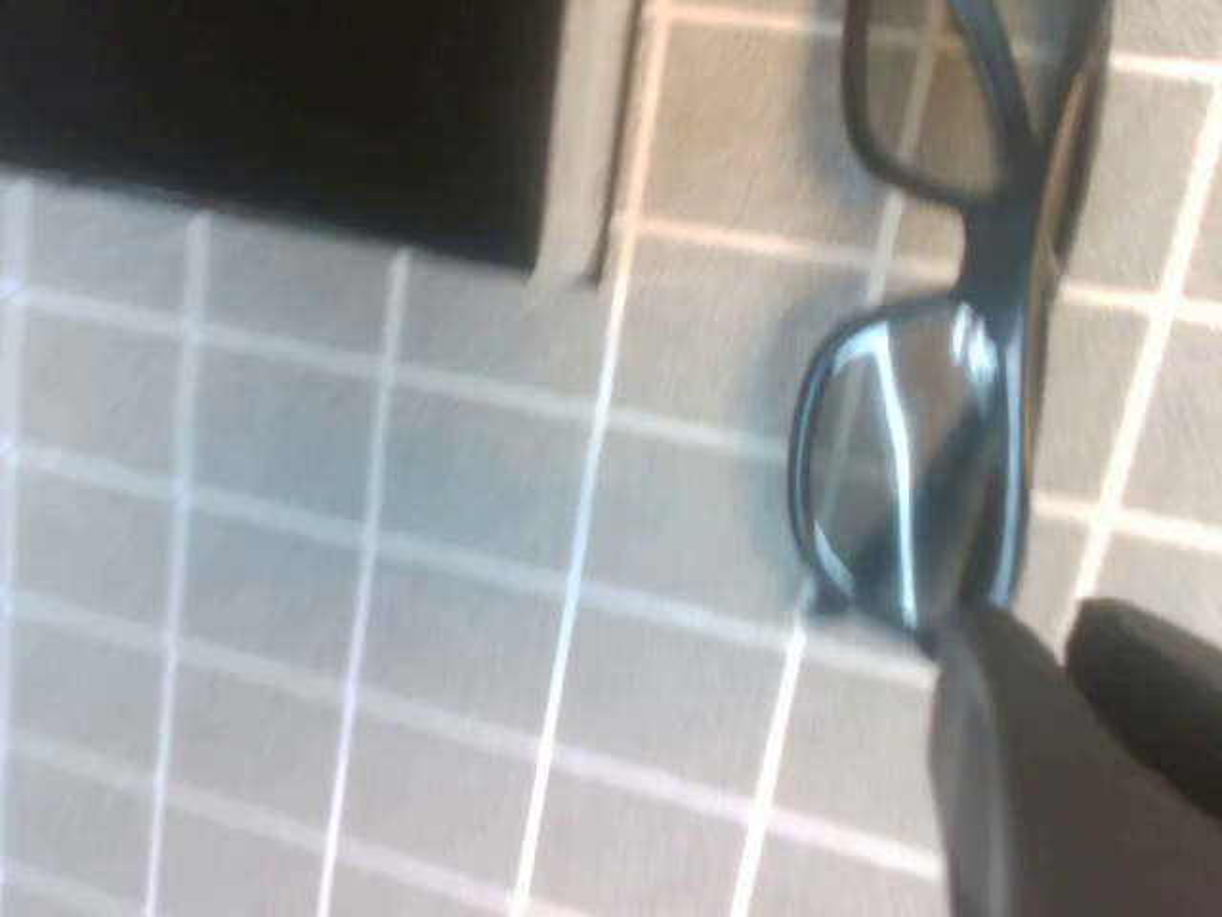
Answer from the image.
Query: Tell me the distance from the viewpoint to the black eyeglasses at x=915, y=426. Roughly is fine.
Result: roughly 22 centimetres
